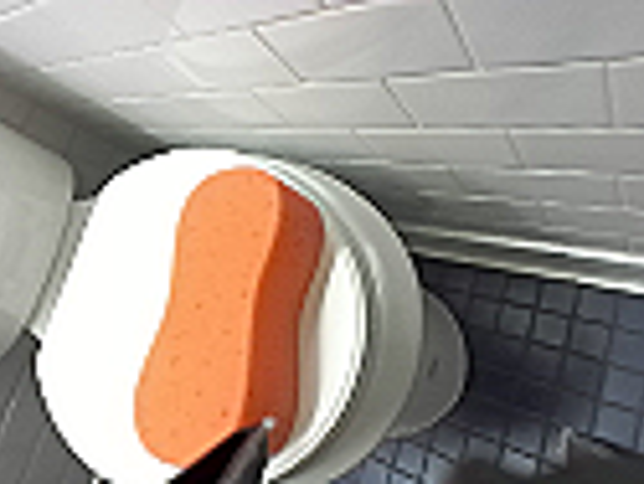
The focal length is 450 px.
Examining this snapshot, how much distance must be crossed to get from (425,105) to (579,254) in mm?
356

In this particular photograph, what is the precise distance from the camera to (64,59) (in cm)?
54.9

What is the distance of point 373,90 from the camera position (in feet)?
1.270

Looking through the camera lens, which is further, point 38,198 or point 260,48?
point 38,198

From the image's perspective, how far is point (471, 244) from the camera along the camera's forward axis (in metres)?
0.717

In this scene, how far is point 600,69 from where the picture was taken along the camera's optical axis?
0.893 feet

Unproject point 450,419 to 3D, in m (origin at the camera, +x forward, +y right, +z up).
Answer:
(0.706, 0.205, -0.283)

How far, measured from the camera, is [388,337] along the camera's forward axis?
0.364 metres

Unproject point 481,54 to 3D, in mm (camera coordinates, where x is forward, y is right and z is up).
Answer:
(298, 107, 125)

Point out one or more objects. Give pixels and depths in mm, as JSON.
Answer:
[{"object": "sponge", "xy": [229, 316], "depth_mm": 330}, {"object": "white lid", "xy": [95, 347], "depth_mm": 557}, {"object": "floor", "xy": [584, 373], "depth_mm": 624}]

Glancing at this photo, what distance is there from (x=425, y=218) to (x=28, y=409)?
79.7cm

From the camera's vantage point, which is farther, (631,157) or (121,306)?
(121,306)

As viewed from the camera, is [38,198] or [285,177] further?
[38,198]

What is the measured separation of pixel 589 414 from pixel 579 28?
55.3 cm

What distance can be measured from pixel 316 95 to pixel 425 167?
15.0 cm

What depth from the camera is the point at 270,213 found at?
34.4 centimetres

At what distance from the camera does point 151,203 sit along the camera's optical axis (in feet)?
1.792

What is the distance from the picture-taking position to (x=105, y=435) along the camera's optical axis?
49.3cm
